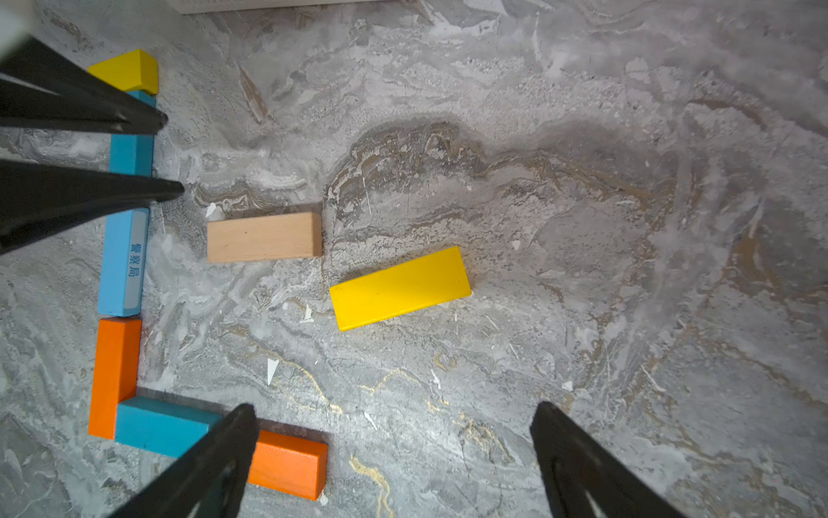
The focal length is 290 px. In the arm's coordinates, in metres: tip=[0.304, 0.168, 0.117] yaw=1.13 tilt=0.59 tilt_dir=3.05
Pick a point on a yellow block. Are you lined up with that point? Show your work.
Yellow block: pixel (427, 281)
Going straight down, the gripper lands at: (434, 349)
Offset right in the image ≈ -0.002 m
Offset up in the image ≈ 0.042 m
Image right, in the arm's axes = (cos(yaw), sin(yaw)) = (cos(1.13), sin(1.13)) = (0.427, 0.904)
Image up, in the arm's axes = (-sin(yaw), cos(yaw)) = (-0.904, 0.427)
Move = offset right × image right + offset up × image up = -0.002 × (0.427, 0.904) + 0.042 × (-0.904, 0.427) = (-0.039, 0.016) m
New position = tip + move = (0.304, 0.168) + (-0.039, 0.016) = (0.265, 0.184) m
Distance to move = √((-0.039)² + 0.016²) = 0.042 m
Lined up (within 0.02 m)? 0.042 ≥ 0.02, so no
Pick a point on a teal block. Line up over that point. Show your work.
Teal block: pixel (159, 427)
Going straight down, the gripper lands at: (434, 349)
Offset right in the image ≈ -0.212 m
Offset up in the image ≈ -0.064 m
Image right, in the arm's axes = (cos(yaw), sin(yaw)) = (cos(1.13), sin(1.13)) = (0.427, 0.904)
Image up, in the arm's axes = (-sin(yaw), cos(yaw)) = (-0.904, 0.427)
Move = offset right × image right + offset up × image up = -0.212 × (0.427, 0.904) + (-0.064) × (-0.904, 0.427) = (-0.033, -0.219) m
New position = tip + move = (0.304, 0.168) + (-0.033, -0.219) = (0.271, -0.051) m
Distance to move = √((-0.033)² + (-0.219)²) = 0.221 m
Lined up to begin with (within 0.02 m)? 0.221 ≥ 0.02, so no
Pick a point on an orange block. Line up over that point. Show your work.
Orange block: pixel (119, 331)
Going straight down, the gripper lands at: (434, 349)
Offset right in the image ≈ -0.259 m
Offset up in the image ≈ 0.003 m
Image right, in the arm's axes = (cos(yaw), sin(yaw)) = (cos(1.13), sin(1.13)) = (0.427, 0.904)
Image up, in the arm's axes = (-sin(yaw), cos(yaw)) = (-0.904, 0.427)
Move = offset right × image right + offset up × image up = -0.259 × (0.427, 0.904) + 0.003 × (-0.904, 0.427) = (-0.113, -0.233) m
New position = tip + move = (0.304, 0.168) + (-0.113, -0.233) = (0.191, -0.065) m
Distance to move = √((-0.113)² + (-0.233)²) = 0.259 m
Lined up to begin with (within 0.02 m)? 0.259 ≥ 0.02, so no
